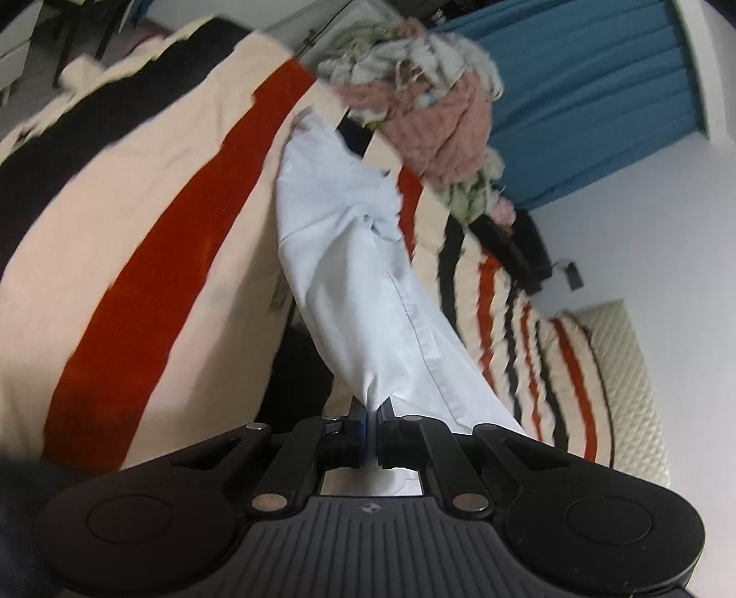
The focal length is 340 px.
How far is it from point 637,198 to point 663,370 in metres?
1.086

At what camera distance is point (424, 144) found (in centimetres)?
120.4

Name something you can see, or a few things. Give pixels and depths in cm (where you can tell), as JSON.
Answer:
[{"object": "pale blue garment", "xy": [350, 258]}, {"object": "striped blanket", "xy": [152, 221], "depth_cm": 30.1}]

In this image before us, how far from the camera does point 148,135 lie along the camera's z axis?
1.002 ft

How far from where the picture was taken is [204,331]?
32.9 centimetres

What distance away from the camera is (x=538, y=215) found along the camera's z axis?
206.4 centimetres

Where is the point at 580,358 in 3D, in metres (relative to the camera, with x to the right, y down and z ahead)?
(0.940, 0.168, 1.323)

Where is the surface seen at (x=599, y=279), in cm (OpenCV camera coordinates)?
(127.6, -23.0, 159.3)

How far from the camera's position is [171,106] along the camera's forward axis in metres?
0.338

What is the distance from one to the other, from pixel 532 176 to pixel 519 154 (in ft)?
0.652

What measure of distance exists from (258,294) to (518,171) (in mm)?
2050

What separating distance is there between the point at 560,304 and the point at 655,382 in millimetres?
721

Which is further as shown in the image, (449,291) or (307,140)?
(449,291)

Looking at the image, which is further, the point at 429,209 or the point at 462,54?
the point at 462,54

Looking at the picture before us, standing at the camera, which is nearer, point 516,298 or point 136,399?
point 136,399

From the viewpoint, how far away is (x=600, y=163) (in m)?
1.696

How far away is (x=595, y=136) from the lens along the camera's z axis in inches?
60.65

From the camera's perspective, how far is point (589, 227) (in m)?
1.741
